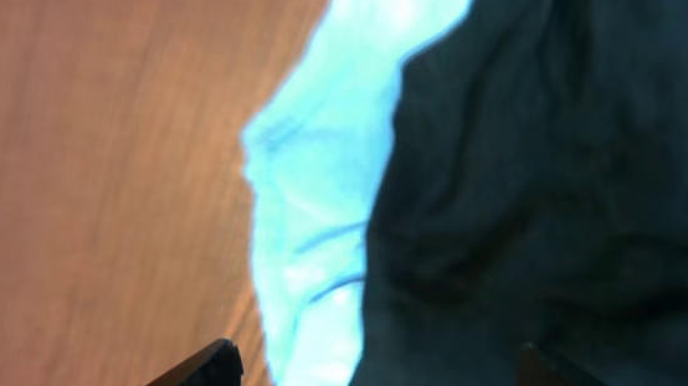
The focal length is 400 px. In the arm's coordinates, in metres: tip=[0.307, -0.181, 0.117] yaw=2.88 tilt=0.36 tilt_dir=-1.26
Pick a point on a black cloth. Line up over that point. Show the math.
Black cloth: at (571, 235)
Spot straight below the gripper: (424, 252)
Offset right in the picture ≈ 0.072 m
Offset up in the picture ≈ 0.012 m
Picture right, in the arm's axes = (cos(yaw), sin(yaw)) = (cos(2.88), sin(2.88)) = (-0.966, 0.259)
Picture up, in the arm's axes = (-sin(yaw), cos(yaw)) = (-0.259, -0.966)
Move = offset right × picture right + offset up × picture up = 0.072 × (-0.966, 0.259) + 0.012 × (-0.259, -0.966) = (-0.073, 0.007) m
Target = tip + move = (0.307, -0.181) + (-0.073, 0.007) = (0.234, -0.174) m
Length of the move = √((-0.073)² + 0.007²) = 0.073 m
Already lined up (within 0.02 m)? 0.073 ≥ 0.02, so no
